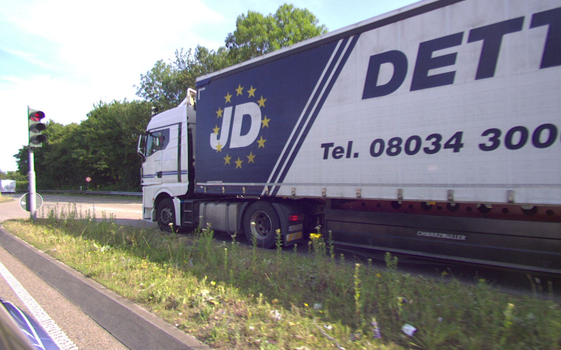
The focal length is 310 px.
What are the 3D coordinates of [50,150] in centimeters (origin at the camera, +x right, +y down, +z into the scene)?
(-4484, -459, 5851)

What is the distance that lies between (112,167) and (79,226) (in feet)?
141

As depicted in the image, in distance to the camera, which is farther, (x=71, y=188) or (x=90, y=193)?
(x=71, y=188)

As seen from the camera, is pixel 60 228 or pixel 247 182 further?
pixel 60 228

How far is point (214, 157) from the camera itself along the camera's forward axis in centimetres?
730

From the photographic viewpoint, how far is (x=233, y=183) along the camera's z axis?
6826 millimetres

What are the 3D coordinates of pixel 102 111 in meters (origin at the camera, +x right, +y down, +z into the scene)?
(-22.54, -7.78, 38.12)

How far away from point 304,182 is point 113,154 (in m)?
37.0

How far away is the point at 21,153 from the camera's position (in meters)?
57.8

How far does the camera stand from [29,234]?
709 centimetres

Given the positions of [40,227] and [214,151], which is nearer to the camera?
[214,151]

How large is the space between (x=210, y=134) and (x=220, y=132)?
36cm

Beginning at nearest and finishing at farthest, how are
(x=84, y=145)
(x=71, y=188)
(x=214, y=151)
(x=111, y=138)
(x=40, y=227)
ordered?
1. (x=214, y=151)
2. (x=40, y=227)
3. (x=111, y=138)
4. (x=84, y=145)
5. (x=71, y=188)

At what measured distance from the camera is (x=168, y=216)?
8.47m

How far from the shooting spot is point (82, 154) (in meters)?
42.8

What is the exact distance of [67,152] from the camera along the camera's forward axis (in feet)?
169

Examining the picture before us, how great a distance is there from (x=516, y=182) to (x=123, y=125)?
4214cm

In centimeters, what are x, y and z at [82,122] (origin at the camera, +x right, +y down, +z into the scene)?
(-3247, -831, 4936)

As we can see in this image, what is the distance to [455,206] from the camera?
592cm

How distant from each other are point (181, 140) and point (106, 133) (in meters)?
32.9

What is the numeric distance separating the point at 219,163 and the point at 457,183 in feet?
15.9

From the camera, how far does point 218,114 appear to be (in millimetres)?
7216

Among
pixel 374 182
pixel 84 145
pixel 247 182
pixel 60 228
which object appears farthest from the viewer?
pixel 84 145
